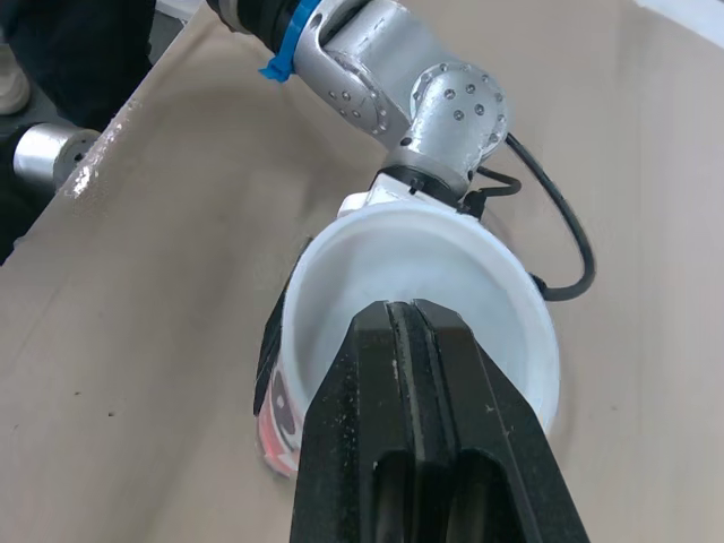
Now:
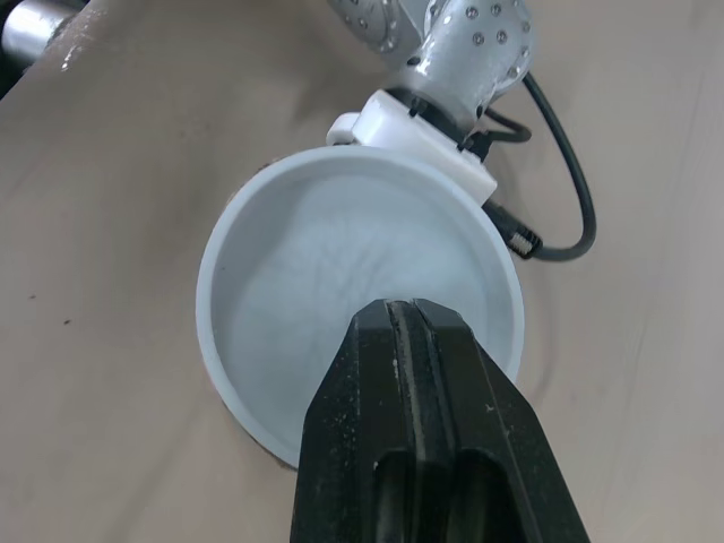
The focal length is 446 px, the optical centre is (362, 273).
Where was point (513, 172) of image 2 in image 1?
[505, 225]
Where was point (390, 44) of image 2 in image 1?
[383, 128]
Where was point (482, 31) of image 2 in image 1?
[461, 107]
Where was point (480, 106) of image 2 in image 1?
[470, 171]
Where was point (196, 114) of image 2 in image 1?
[210, 211]
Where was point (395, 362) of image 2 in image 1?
on the gripper
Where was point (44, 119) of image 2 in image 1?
[74, 233]
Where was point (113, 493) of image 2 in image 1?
out of view
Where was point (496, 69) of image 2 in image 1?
[479, 137]
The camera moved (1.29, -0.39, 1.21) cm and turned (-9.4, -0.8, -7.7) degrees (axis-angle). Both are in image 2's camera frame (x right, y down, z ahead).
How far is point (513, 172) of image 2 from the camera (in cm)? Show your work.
Match in image 1: (505, 225)
Lens distortion: small
Corrected for the turn = (505, 225) rotated by (9.4, 0.8, 7.7) degrees = (526, 170)
Disparity in x = 526 - 513 = 13 px
Pixels from centre = 526 - 362 = 164 px
Depth = (focal length * move right - pixels from centre * move ahead) / disparity = (446 * 1.29 - 164 * 1.21) / 13 = (575.34 - 198.44) / 13 = 376.9 / 13 = 29.0 cm
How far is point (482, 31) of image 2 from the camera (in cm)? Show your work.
Match in image 1: (461, 107)
Lens distortion: small
Corrected for the turn = (461, 107) rotated by (9.4, 0.8, 7.7) degrees = (504, 34)
Disparity in x = 504 - 482 = 22 px
Pixels from centre = 504 - 362 = 142 px
Depth = (focal length * move right - pixels from centre * move ahead) / disparity = (446 * 1.29 - 142 * 1.21) / 22 = (575.34 - 171.82) / 22 = 403.52 / 22 = 18.3 cm
